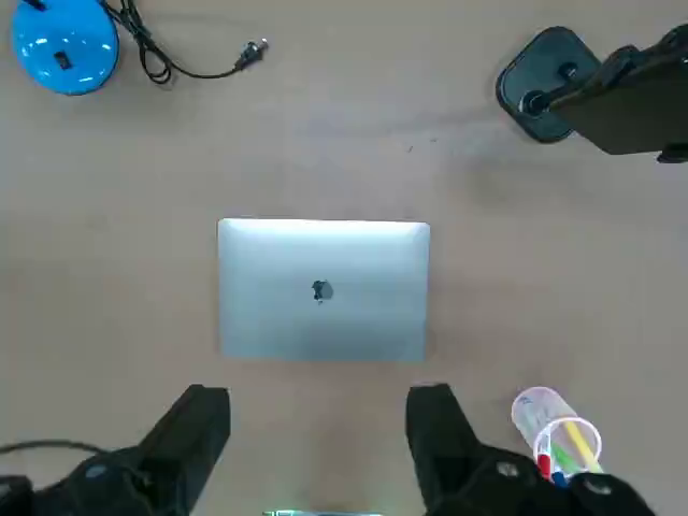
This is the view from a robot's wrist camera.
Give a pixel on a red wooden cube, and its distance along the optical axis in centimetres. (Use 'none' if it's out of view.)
none

